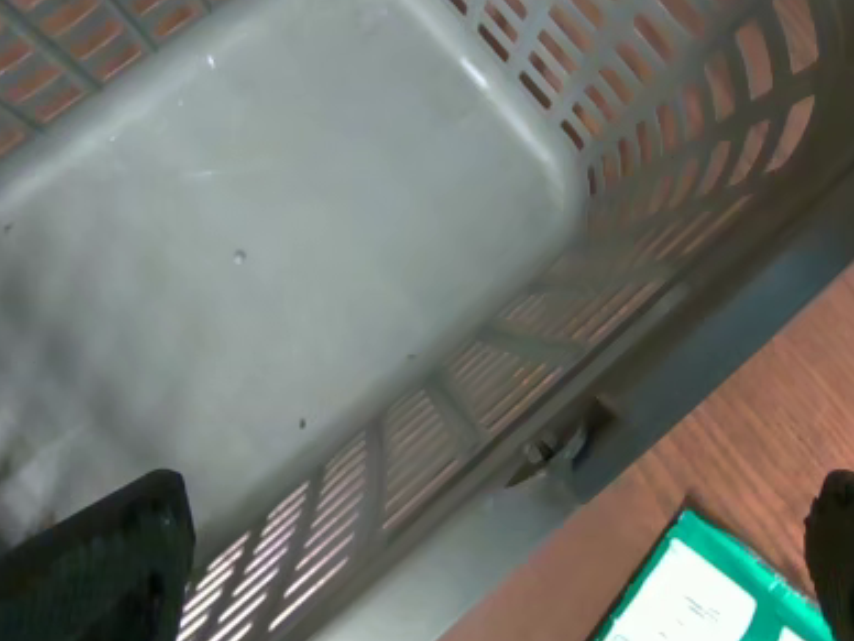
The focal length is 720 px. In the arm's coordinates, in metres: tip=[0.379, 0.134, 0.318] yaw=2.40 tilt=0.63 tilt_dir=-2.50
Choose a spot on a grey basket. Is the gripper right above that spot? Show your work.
Grey basket: at (500, 82)
Where the gripper would land: (427, 413)
Gap right in the image ≈ 0.042 m
Gap up in the image ≈ 0.190 m
Image right, in the arm's axes = (cos(yaw), sin(yaw)) = (cos(2.40), sin(2.40)) = (-0.737, 0.675)
Image up, in the arm's axes = (-sin(yaw), cos(yaw)) = (-0.675, -0.737)
Move = gap right × image right + gap up × image up = 0.042 × (-0.737, 0.675) + 0.190 × (-0.675, -0.737) = (-0.159, -0.112) m
Target = tip + move = (0.379, 0.134) + (-0.159, -0.112) = (0.220, 0.022) m
Distance to move = √((-0.159)² + (-0.112)²) = 0.194 m
Lined up (within 0.02 m)? 0.194 ≥ 0.02, so no
